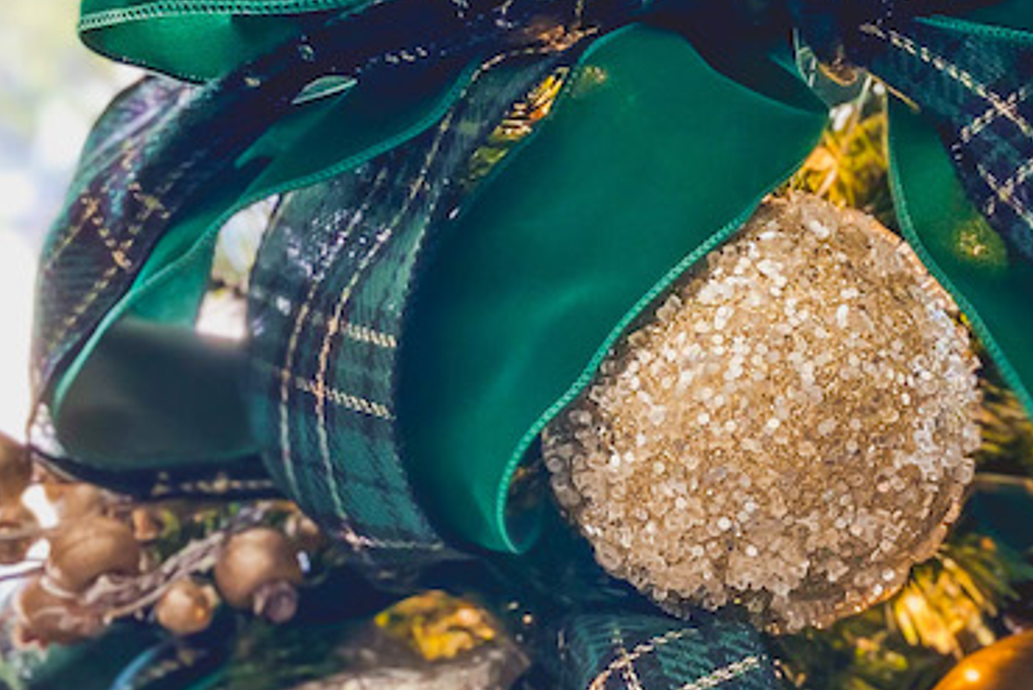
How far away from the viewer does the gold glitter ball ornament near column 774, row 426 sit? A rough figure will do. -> about 54 centimeters
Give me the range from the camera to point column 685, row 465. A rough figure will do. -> about 55 centimeters
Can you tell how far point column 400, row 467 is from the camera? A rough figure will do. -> about 56 centimeters
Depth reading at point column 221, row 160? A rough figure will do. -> about 60 centimeters
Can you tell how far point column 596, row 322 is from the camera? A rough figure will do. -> about 54 centimeters
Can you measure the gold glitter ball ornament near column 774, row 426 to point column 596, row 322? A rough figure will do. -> about 4 centimeters
